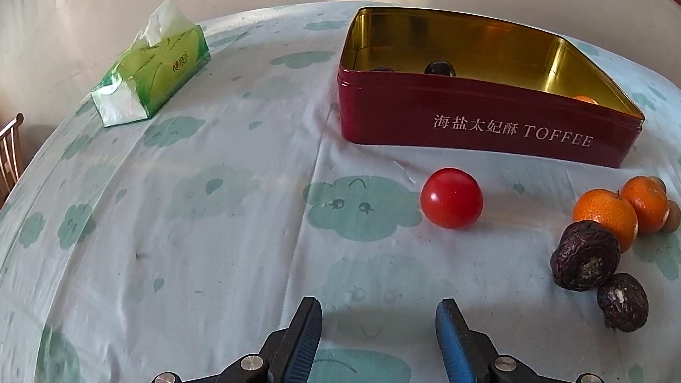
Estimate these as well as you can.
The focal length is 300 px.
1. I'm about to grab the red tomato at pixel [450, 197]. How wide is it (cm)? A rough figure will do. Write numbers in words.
Three centimetres
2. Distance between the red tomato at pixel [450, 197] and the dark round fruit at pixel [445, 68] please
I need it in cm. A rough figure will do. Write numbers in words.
Fifteen centimetres
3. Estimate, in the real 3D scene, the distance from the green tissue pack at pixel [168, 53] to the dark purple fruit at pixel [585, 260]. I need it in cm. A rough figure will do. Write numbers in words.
Forty centimetres
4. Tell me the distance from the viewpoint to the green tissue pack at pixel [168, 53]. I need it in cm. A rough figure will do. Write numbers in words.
Twenty-three centimetres
